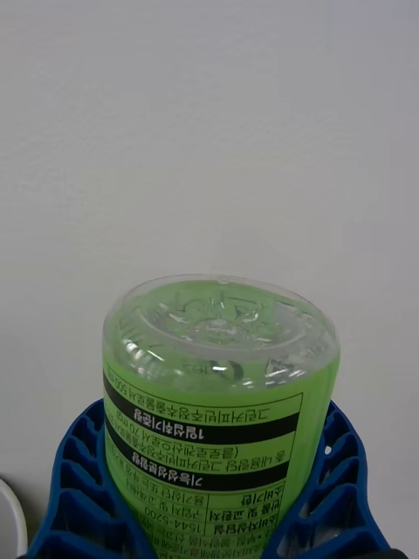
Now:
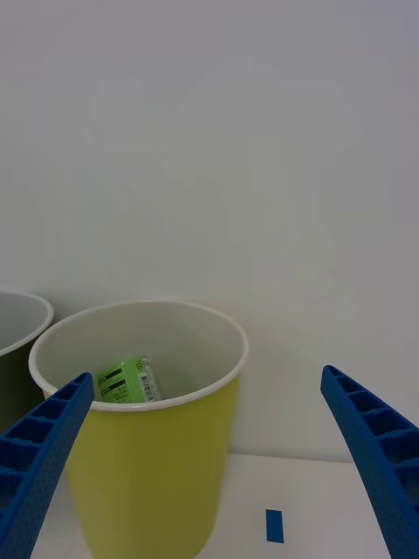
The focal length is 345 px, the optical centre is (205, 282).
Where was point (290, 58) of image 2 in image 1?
out of view
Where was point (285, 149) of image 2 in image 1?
out of view
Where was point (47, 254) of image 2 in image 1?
[32, 426]
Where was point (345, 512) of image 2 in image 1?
out of view
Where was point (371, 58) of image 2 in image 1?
out of view
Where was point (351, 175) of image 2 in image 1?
out of view
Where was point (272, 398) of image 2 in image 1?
out of view
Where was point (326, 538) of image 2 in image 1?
out of view
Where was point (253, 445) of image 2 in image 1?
out of view
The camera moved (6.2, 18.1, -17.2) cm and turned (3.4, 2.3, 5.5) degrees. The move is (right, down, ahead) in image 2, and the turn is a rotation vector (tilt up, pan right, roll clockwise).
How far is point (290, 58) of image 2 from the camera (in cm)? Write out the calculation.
Match in image 1: out of view, so can't triangulate
Estimated depth: about 33.7 cm
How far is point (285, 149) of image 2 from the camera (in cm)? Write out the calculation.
Match in image 1: out of view, so can't triangulate
Estimated depth: about 36.5 cm
